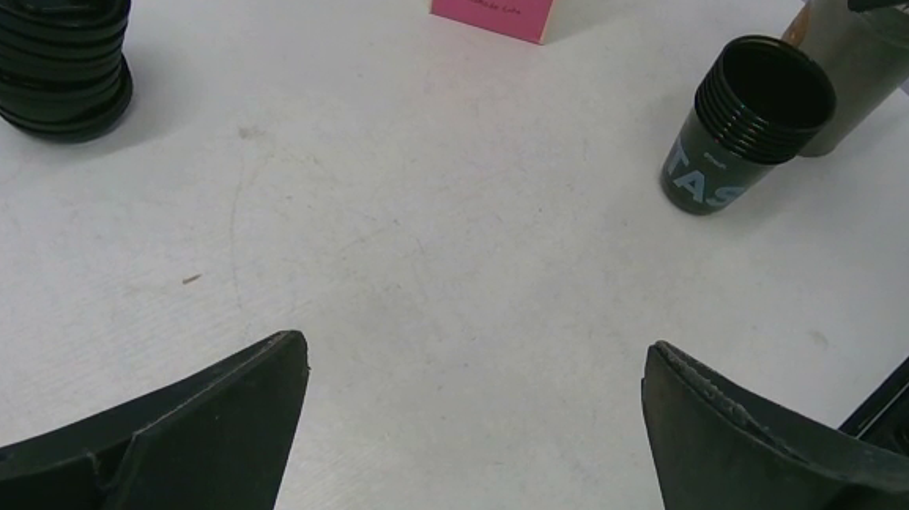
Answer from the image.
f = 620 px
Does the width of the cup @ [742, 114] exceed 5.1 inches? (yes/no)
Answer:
no
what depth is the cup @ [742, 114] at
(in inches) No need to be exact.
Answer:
about 17 inches
